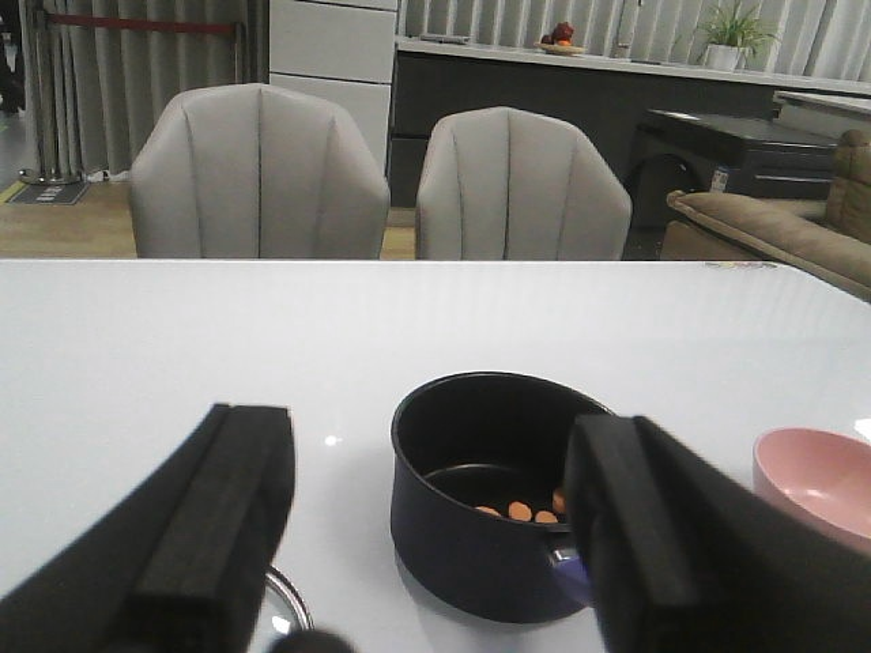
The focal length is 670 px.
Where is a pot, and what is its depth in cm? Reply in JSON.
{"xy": [479, 436], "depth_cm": 52.7}
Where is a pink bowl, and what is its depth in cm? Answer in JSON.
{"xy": [811, 472], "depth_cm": 53.5}
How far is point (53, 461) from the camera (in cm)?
50.5
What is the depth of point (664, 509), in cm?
9.0
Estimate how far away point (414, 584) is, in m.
0.432
